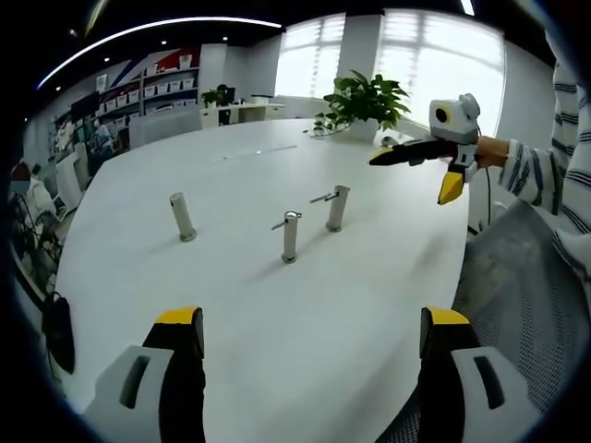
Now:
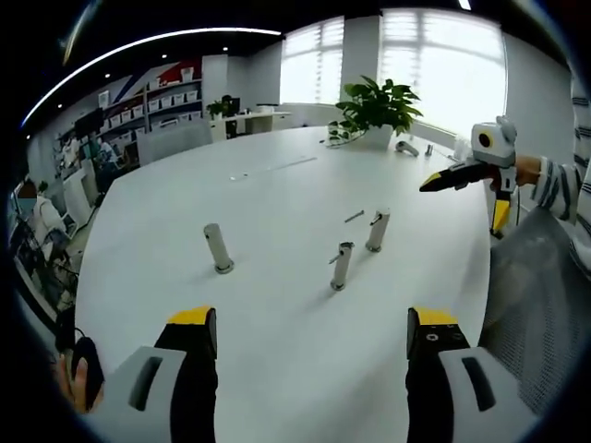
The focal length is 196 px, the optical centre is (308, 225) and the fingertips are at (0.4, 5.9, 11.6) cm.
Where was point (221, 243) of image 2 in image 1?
[185, 213]
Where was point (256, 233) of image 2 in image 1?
[222, 208]
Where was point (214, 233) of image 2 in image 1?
[179, 202]
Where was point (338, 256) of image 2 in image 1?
[282, 223]
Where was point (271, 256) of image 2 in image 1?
[232, 228]
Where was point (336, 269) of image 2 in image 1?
[285, 241]
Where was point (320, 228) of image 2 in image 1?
[284, 206]
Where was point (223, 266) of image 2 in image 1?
[186, 234]
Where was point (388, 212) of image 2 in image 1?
[346, 191]
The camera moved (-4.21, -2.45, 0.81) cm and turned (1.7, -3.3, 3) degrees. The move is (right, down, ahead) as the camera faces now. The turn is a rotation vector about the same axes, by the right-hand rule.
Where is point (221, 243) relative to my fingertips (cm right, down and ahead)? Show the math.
In image 1: (185, 213)
Lens distortion: too large to triangulate
Depth by eye ≈ 21.4 cm
Right of the camera ≈ -10.2 cm
Down from the camera ≈ 2.1 cm
From the fingertips = (right, down, depth) − fingertips = (-10.2, 2.1, 21.4) − (0.4, 5.9, 11.6) = (-10.6, -3.8, 9.8) cm
Between the fingers? no
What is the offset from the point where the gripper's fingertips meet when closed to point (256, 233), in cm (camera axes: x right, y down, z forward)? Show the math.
In image 1: (222, 208)
Lens distortion: too large to triangulate
Depth by eye ≈ 30.0 cm
Right of the camera ≈ -8.2 cm
Down from the camera ≈ 1.2 cm
From the fingertips = (right, down, depth) − fingertips = (-8.2, 1.2, 30.0) − (0.4, 5.9, 11.6) = (-8.6, -4.7, 18.4) cm
Between the fingers? no
